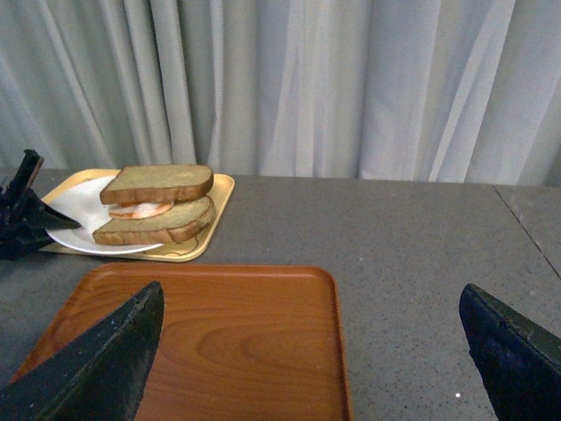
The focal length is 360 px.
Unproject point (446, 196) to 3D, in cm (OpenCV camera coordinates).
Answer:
(28.2, -2.4, 60.5)

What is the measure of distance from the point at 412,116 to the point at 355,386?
16.25 inches

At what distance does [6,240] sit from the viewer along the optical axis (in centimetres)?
43.3

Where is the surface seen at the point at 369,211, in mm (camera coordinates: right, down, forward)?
(143, 2, 571)

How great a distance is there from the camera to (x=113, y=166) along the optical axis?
70.6 centimetres

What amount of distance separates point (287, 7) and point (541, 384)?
53.5 cm

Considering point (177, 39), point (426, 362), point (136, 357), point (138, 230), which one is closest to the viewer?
point (136, 357)

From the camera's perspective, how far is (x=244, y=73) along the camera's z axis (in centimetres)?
58.8

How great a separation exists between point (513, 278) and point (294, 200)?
329 millimetres

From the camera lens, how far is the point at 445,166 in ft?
2.032

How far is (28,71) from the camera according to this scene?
62.0 cm

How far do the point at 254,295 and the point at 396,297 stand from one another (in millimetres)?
166

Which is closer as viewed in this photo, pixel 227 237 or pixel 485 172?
pixel 227 237

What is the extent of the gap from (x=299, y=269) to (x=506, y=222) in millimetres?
340

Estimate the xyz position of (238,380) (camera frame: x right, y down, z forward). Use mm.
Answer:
(-39, 159, 331)

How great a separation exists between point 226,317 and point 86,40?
19.99 inches

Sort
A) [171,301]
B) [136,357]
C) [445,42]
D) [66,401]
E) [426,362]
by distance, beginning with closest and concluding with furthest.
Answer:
[66,401] < [136,357] < [426,362] < [171,301] < [445,42]

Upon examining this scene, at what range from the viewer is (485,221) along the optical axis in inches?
21.44

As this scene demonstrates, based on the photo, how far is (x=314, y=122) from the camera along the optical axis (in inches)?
24.19

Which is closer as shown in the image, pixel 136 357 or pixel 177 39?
pixel 136 357

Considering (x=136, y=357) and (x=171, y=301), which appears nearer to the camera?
(x=136, y=357)

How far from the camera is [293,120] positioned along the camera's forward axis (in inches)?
23.63

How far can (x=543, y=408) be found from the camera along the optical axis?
7.1cm
